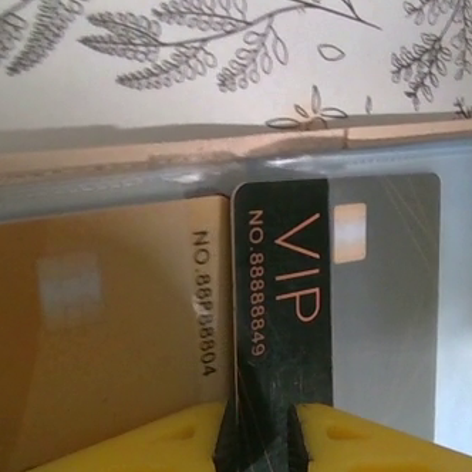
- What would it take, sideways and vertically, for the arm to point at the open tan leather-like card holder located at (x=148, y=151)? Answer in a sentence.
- Translate 0.019 m left and 0.043 m up.
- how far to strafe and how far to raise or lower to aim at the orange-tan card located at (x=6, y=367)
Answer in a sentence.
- Move 0.037 m left and 0.019 m up.
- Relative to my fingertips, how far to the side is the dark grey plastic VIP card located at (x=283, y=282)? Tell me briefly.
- From here, 0.004 m right.
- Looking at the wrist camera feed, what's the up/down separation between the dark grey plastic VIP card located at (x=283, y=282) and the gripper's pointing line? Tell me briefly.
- About 0.020 m up.
